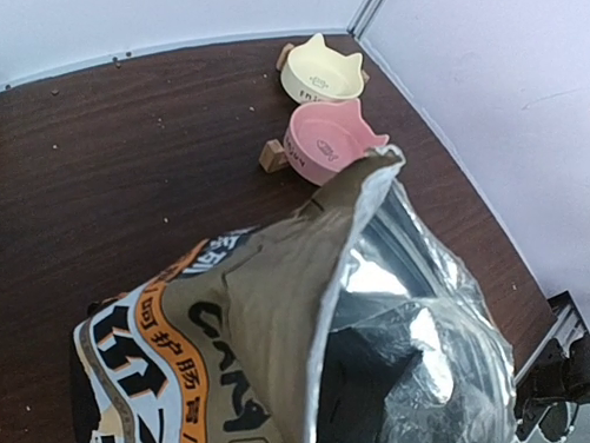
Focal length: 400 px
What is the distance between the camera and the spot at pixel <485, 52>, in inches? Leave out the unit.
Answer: 24.5
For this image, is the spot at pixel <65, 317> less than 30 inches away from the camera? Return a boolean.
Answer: True
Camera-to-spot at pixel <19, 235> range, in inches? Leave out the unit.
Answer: 14.3
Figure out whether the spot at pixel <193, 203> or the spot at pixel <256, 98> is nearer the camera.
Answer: spot at pixel <193, 203>
